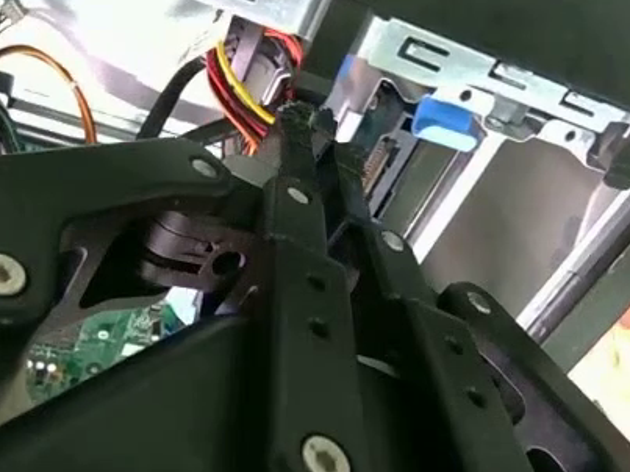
In terms of depth, which comes first from the camera: point (42, 247) or point (505, 91)? -> point (42, 247)
Checking: how far is point (180, 163) from my camera right now? -> 0.11 meters
Quick one: point (587, 313) or point (282, 336), which is farther out from the camera? -> point (587, 313)
Give me the depth of point (216, 421). -> 0.07 meters
